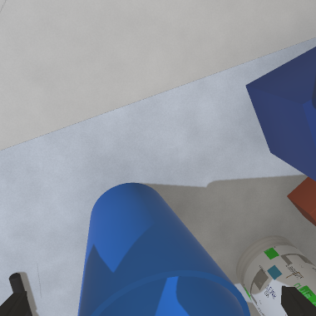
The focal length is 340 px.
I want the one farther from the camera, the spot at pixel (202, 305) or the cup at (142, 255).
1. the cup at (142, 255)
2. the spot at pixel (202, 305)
2
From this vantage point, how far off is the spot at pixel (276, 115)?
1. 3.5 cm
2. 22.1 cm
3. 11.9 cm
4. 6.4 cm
2
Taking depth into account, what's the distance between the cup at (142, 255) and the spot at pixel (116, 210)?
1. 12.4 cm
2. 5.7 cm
2
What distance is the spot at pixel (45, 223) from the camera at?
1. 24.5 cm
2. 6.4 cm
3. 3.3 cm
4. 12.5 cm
1
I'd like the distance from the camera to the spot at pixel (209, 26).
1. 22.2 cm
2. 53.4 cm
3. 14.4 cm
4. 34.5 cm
1
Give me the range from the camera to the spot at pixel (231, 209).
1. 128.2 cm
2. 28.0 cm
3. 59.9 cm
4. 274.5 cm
2
